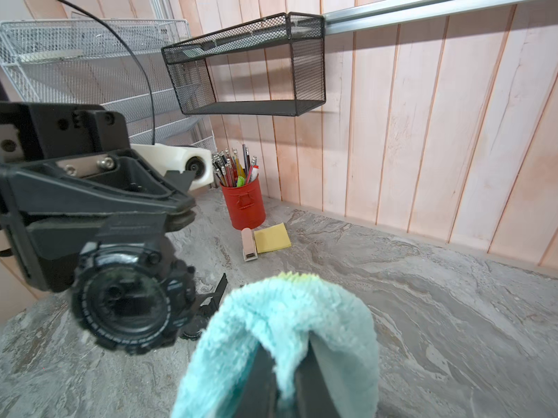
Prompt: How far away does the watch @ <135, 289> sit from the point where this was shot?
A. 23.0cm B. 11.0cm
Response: B

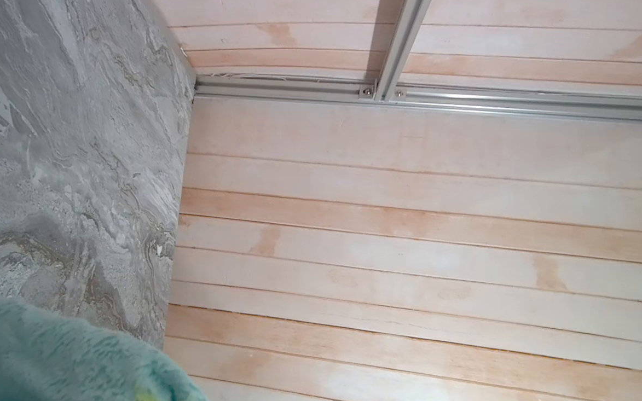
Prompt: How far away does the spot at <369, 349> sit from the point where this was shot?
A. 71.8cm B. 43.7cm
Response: A

